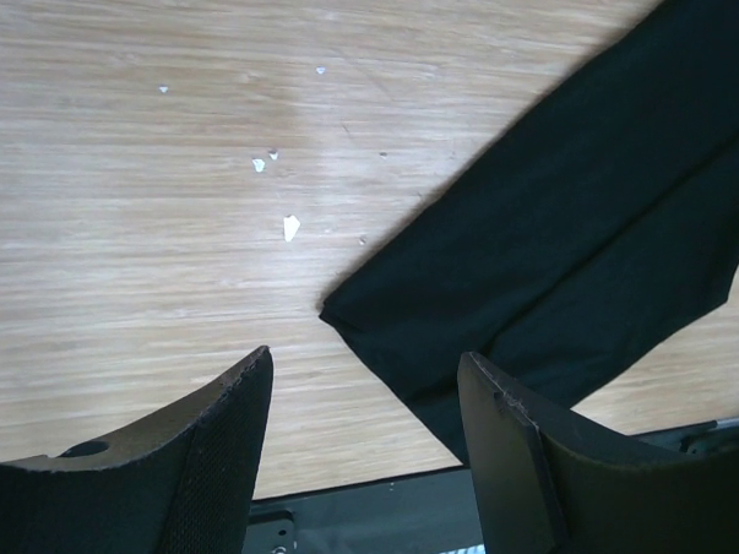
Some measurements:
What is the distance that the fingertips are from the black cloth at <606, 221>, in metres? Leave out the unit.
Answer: 0.275
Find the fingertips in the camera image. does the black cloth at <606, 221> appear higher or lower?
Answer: higher
